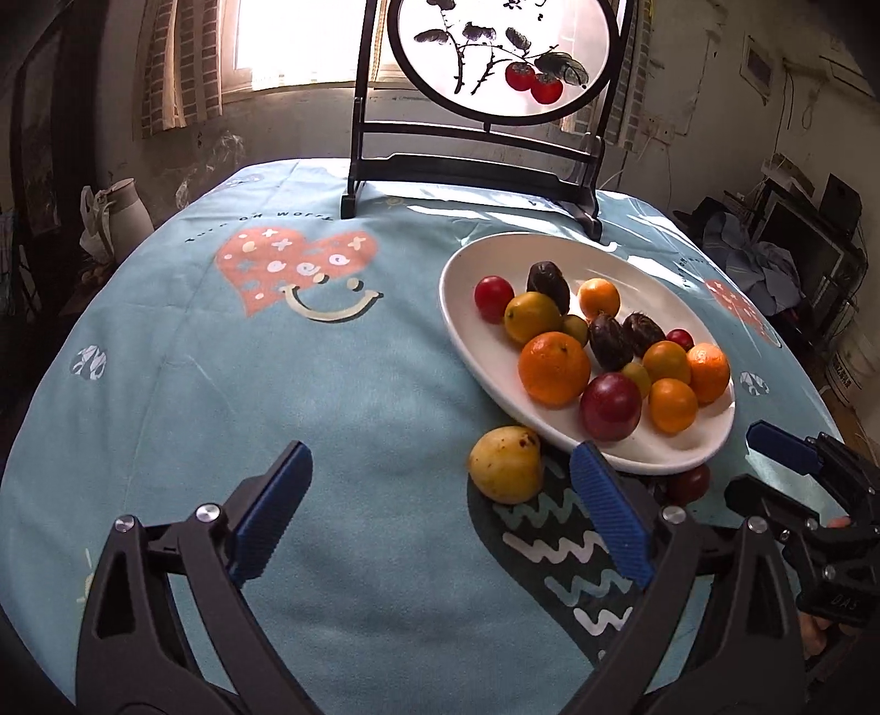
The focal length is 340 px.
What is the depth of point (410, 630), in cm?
10.8
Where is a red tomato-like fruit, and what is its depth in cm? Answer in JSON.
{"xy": [493, 291], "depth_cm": 23.7}
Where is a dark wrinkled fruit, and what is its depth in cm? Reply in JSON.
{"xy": [609, 344], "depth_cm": 21.0}
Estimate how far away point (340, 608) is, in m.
0.110
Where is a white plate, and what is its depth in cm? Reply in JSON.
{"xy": [490, 356], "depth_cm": 22.4}
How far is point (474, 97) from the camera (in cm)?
35.4
